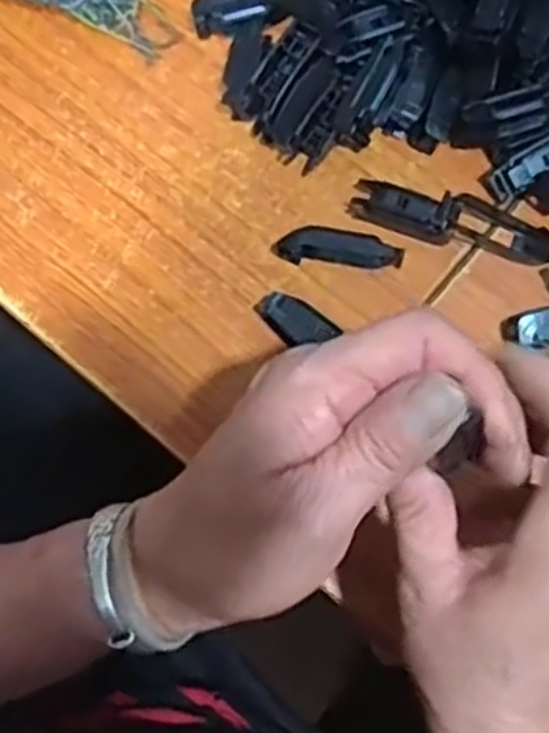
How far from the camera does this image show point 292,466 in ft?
0.808

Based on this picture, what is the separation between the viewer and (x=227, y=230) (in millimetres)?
397

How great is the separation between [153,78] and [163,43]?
1.9 centimetres

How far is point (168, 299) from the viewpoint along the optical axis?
0.390 m

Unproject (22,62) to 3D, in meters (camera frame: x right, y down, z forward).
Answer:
(-0.123, -0.149, 0.421)

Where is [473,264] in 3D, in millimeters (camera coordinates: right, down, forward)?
(93, -48, 389)

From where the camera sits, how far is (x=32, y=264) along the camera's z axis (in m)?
0.398

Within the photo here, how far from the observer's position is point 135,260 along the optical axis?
0.394m

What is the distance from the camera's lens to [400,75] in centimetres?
38.4

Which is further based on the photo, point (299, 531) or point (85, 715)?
point (85, 715)

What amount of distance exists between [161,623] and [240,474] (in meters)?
0.058

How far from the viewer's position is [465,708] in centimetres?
26.3

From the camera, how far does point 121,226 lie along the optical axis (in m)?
0.399

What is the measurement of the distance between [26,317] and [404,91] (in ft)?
0.674

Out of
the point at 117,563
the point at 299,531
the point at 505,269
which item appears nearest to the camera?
the point at 299,531

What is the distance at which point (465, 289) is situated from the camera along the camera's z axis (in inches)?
15.23

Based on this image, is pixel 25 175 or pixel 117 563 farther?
pixel 25 175

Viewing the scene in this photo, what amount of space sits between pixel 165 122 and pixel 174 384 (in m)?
0.131

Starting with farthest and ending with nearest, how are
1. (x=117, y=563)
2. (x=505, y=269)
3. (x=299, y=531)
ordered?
(x=505, y=269), (x=117, y=563), (x=299, y=531)

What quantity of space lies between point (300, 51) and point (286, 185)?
0.061 meters

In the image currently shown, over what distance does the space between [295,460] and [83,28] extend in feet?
0.936

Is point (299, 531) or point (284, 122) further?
point (284, 122)

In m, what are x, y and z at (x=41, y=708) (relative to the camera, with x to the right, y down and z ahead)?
(-0.104, 0.153, 0.386)
